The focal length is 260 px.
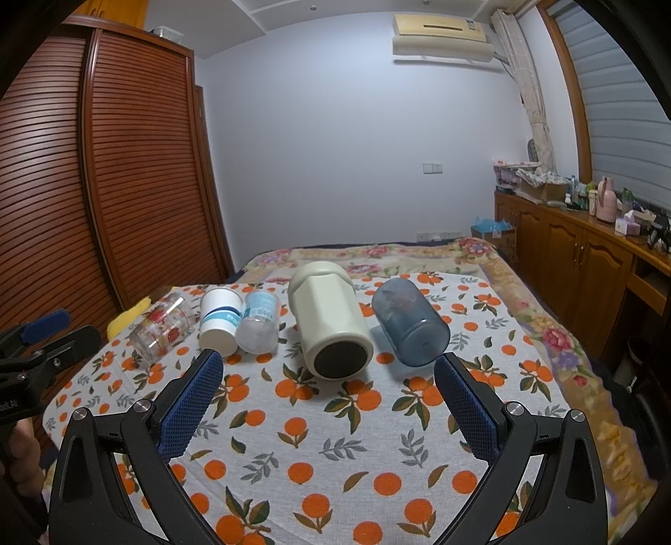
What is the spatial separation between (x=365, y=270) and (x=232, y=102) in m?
2.077

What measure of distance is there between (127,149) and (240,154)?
1.554 metres

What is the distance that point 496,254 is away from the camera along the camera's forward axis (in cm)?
109.8

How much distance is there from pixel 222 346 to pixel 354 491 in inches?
9.28

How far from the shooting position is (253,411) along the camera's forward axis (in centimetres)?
23.2

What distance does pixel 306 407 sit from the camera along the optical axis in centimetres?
23.4

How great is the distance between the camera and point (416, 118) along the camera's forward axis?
1773 millimetres

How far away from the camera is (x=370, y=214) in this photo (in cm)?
219.0

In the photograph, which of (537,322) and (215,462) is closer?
(215,462)

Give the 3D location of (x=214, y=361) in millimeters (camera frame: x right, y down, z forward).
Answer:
(-50, 36, 101)

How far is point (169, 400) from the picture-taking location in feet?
0.223

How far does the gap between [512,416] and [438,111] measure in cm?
235.9

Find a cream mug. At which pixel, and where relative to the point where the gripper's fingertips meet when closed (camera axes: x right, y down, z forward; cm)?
(331,319), offset (0.2, 0.3, 12.0)

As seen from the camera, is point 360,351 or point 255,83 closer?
point 360,351

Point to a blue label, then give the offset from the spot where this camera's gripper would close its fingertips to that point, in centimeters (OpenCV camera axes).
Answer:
(261, 305), offset (-8.9, -0.1, 19.7)

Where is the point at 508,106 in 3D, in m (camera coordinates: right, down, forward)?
(1.625, -1.550, 1.511)

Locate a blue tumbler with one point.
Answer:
[409, 321]

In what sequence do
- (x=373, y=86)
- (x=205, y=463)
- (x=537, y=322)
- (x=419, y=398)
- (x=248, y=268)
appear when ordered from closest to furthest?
1. (x=205, y=463)
2. (x=419, y=398)
3. (x=537, y=322)
4. (x=248, y=268)
5. (x=373, y=86)

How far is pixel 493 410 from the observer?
0.063m

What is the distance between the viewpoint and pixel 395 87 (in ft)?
5.515
